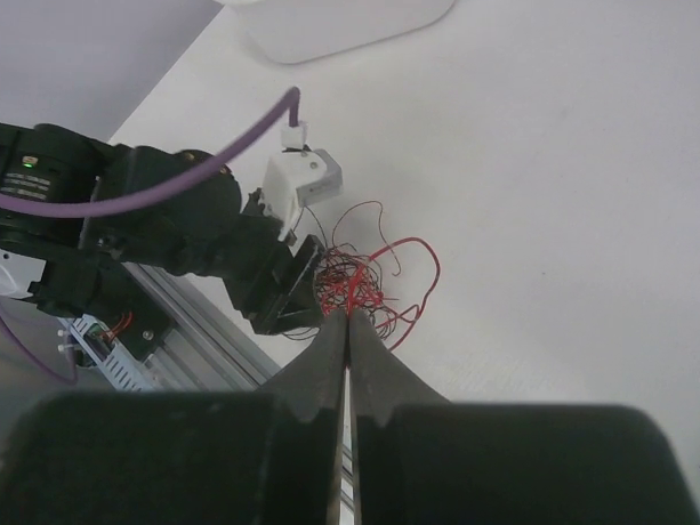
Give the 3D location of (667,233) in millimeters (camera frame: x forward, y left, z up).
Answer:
(455, -330, 30)

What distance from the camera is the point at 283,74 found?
684mm

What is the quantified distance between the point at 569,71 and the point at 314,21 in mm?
330

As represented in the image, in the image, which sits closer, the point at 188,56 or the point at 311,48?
the point at 311,48

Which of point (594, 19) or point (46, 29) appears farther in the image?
point (46, 29)

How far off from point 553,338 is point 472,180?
0.206m

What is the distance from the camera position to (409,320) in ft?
1.668

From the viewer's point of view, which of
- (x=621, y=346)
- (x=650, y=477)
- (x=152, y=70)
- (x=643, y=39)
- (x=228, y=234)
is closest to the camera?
(x=650, y=477)

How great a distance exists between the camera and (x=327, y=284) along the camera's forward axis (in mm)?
540

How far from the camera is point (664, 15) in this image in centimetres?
53.3

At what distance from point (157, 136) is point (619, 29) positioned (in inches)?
26.58

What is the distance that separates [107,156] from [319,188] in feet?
0.492

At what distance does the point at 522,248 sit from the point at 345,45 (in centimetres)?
38.5

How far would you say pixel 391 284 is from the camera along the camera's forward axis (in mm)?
528

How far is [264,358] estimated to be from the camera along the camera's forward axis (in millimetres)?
543

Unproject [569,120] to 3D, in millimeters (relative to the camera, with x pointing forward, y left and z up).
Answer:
(525, -262, 170)

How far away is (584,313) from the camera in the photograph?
0.459 meters

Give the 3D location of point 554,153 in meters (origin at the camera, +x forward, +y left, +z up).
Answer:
(0.518, -0.241, 0.128)

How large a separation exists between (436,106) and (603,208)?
24.3 centimetres

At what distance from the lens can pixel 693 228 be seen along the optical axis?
44.8cm

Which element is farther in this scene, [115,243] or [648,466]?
[115,243]

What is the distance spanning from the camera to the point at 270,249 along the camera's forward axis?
35.6 centimetres

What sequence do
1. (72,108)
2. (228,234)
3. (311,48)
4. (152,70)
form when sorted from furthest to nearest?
(152,70) > (72,108) > (311,48) > (228,234)
